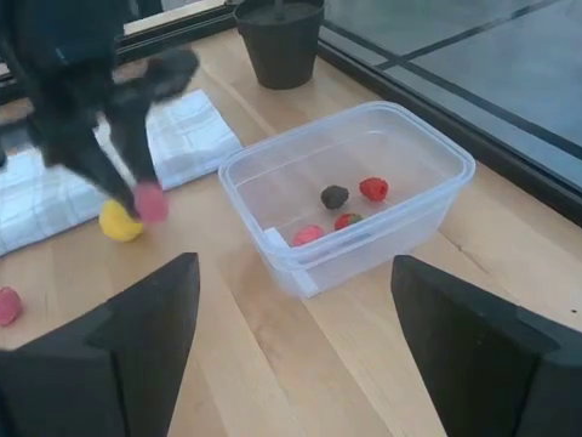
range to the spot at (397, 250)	33.6 cm
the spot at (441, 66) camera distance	245.0 cm
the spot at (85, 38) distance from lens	22.5 cm
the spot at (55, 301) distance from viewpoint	33.6 cm
